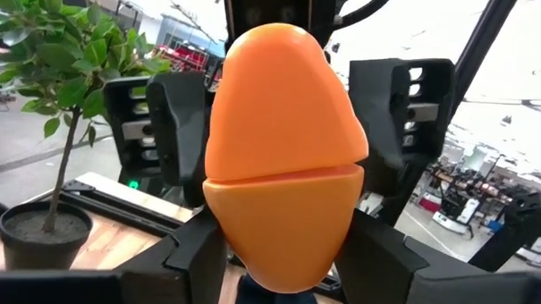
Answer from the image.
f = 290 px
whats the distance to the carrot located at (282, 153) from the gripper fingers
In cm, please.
Something like 4.2 centimeters.
